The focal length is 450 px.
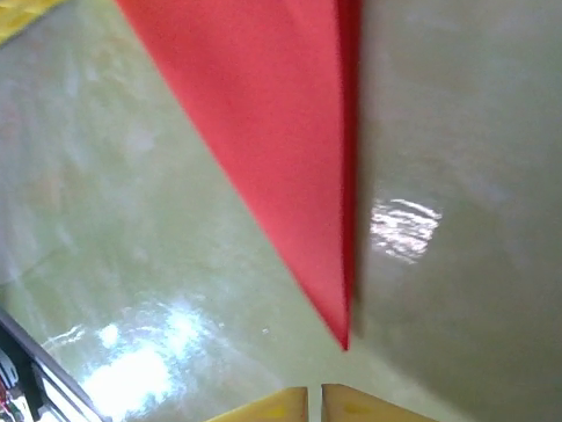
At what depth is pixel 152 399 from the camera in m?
0.201

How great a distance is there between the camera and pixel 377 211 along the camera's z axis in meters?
0.090

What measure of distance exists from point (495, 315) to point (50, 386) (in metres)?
0.335

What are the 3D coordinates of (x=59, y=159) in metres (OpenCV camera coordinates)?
(-0.087, -0.020, 0.183)

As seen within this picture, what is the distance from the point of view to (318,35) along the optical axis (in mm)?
85

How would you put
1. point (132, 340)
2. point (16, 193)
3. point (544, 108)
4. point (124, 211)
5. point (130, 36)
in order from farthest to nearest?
point (16, 193) → point (132, 340) → point (124, 211) → point (130, 36) → point (544, 108)

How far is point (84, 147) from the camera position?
0.167m

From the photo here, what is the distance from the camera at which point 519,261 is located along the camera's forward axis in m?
0.073

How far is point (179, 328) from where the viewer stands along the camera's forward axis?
0.530 ft

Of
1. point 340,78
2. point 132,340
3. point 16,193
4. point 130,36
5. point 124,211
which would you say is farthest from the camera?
point 16,193

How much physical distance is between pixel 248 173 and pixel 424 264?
47mm

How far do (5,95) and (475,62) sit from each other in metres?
0.200

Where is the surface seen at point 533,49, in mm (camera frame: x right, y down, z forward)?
(36, -23, 63)

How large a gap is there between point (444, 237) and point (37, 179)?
188 millimetres

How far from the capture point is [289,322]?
11.9 centimetres

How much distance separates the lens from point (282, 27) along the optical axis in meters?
0.090

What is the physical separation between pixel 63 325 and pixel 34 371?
0.412 feet

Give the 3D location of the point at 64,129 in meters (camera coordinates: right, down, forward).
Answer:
(-0.080, -0.030, 0.172)

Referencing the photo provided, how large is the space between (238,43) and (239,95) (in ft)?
0.036

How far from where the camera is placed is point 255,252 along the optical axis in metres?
0.120

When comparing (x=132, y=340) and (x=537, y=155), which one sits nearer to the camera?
(x=537, y=155)

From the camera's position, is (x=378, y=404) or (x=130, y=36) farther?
(x=130, y=36)

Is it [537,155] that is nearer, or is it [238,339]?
[537,155]
